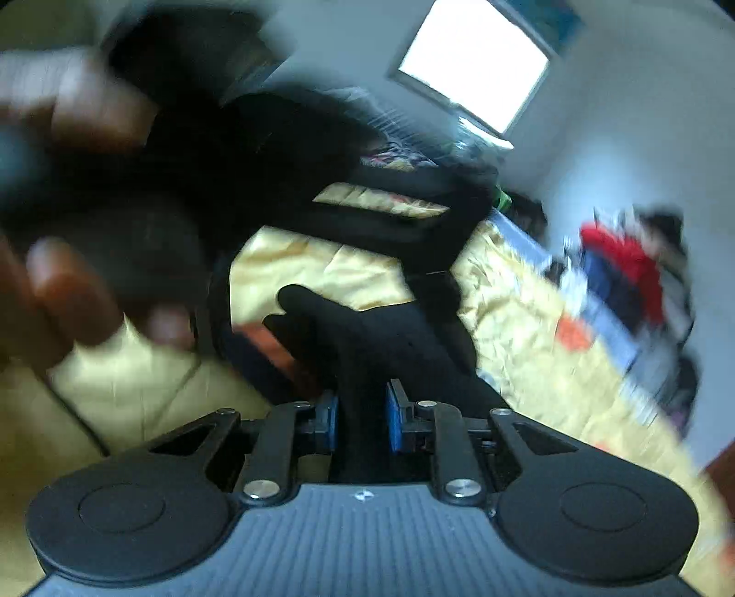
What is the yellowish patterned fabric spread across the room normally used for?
It looks like bedding, which is normally used to cover a bed and keep a sleeper warm.
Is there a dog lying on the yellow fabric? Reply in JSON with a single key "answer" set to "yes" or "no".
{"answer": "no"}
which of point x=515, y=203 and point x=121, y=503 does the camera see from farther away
Point x=515, y=203
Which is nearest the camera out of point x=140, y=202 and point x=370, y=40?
Point x=140, y=202
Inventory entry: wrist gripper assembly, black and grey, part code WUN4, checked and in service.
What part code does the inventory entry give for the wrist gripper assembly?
Part code WUN4
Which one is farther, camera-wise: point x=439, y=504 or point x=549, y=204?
Point x=549, y=204
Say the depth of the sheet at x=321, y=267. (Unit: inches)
11.8 in
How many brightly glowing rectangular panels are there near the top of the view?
There is one brightly glowing rectangular panel.
